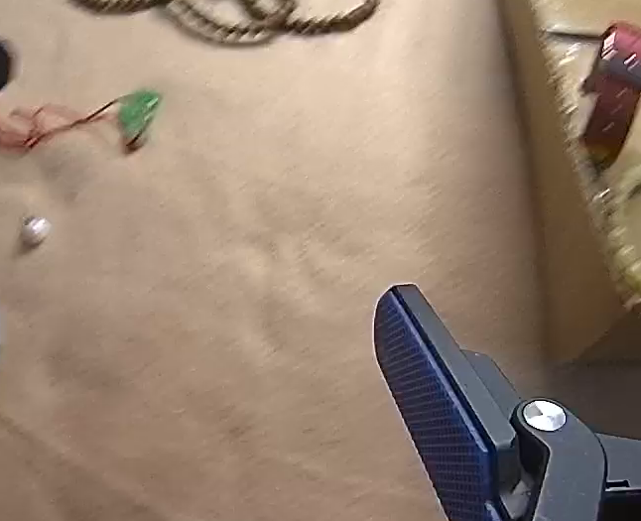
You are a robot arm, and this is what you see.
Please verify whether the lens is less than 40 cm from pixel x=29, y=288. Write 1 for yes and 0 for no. 1
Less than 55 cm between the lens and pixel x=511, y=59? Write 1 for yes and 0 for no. 1
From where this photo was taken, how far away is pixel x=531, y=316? Around 22.0 cm.
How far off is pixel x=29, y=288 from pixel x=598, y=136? About 22.3 cm apart.
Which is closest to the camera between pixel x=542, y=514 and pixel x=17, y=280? pixel x=542, y=514
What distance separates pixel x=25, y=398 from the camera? Close to 19.8 cm.
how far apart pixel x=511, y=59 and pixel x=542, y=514 It's about 25.1 cm.
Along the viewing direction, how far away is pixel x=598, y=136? Close to 21.1 cm.
